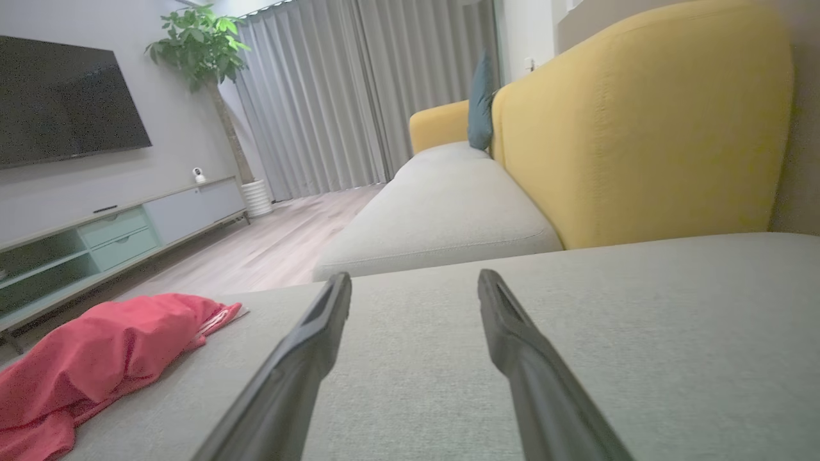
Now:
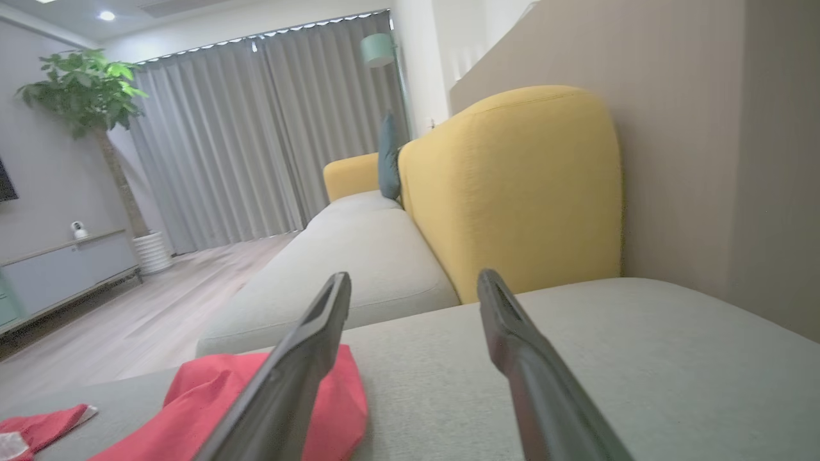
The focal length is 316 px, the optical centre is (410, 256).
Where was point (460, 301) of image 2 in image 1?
[565, 248]
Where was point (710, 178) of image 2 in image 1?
out of view
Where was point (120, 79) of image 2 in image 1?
[227, 34]
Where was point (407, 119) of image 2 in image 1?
[501, 62]
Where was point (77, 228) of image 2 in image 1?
[197, 173]
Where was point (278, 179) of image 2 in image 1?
[364, 131]
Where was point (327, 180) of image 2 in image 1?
[412, 131]
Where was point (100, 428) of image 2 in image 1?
[255, 322]
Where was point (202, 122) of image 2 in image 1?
[296, 74]
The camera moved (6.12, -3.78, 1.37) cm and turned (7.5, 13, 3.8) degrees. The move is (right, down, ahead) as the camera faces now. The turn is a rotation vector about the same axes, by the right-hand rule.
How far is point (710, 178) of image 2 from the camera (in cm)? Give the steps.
In image 1: out of view, so can't triangulate
Depth by eye ≈ 42.1 cm
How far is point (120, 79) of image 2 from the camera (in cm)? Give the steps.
In image 1: (227, 34)
Lens distortion: too large to triangulate
Depth by eye ≈ 269.7 cm
